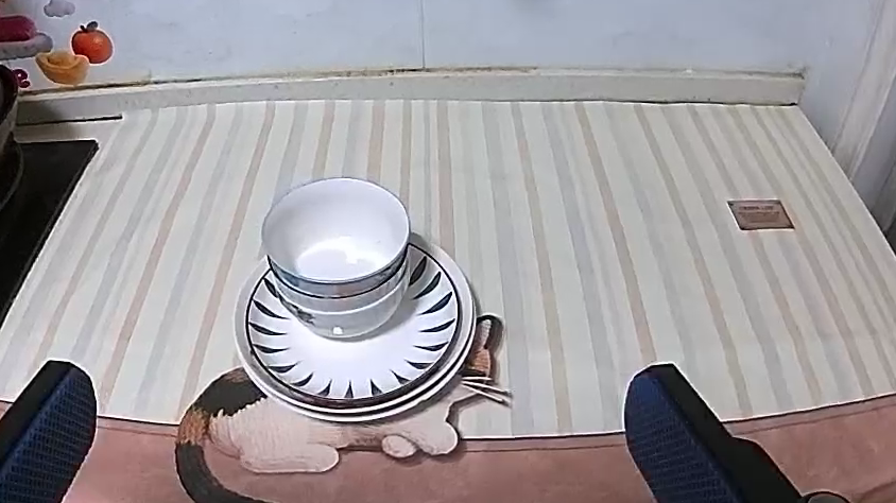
Operator: the spot where the white bowl at <336, 239> is: what camera-relative move (left/right, up/down, forward/back) gets the small brown tag at <754, 214> there?
A: left by 0.47 m; down by 0.01 m; back by 0.08 m
B: right by 0.47 m; down by 0.01 m; back by 0.08 m
Robot: A
Operator: The small brown tag is the destination. Which way should the white plate at <389, 373> be pushed: left or right?
A: right
B: left
Robot: A
Operator: In the frame, which way do you look from the white plate at <389, 373> to find the small brown tag: down or up?
A: down
B: up
Robot: B
Operator: Considering only width, is the white bowl at <336, 239> too wide to pass between fingers opened to 0.3 m?
A: Yes
B: No
Robot: B
